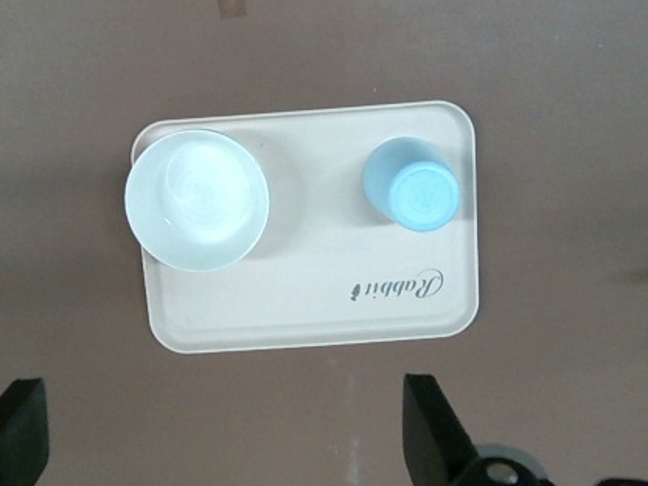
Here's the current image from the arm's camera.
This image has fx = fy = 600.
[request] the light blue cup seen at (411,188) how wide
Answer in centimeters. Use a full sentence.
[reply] A gripper closing on the light blue cup seen at (411,188) needs an opening of about 5.8 centimeters.
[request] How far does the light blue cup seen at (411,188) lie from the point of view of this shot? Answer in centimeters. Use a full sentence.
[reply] The range from the camera to the light blue cup seen at (411,188) is 44.6 centimeters.
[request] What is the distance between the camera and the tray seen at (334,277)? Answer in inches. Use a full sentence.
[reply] The distance from the camera to the tray seen at (334,277) is 22.1 inches.
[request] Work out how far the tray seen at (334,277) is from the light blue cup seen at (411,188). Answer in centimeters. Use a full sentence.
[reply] The segment joining the tray seen at (334,277) and the light blue cup seen at (411,188) has a length of 15.1 centimeters.
